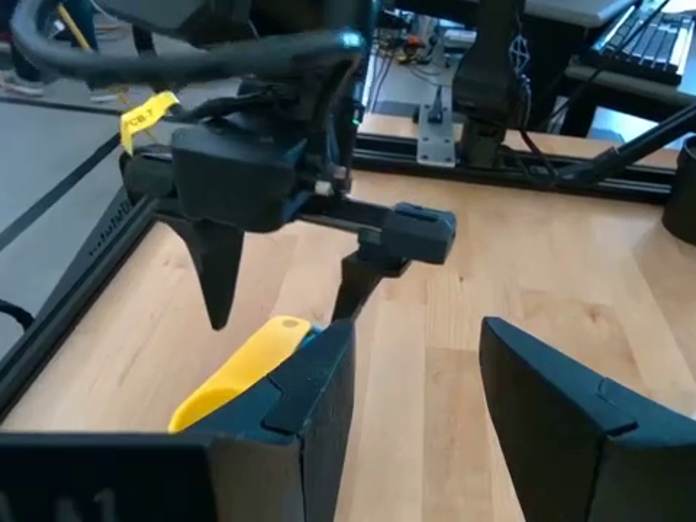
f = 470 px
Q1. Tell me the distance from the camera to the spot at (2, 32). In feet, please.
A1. 10.6

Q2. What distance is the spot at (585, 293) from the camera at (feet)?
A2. 1.5

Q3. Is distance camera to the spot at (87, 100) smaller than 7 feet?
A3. No

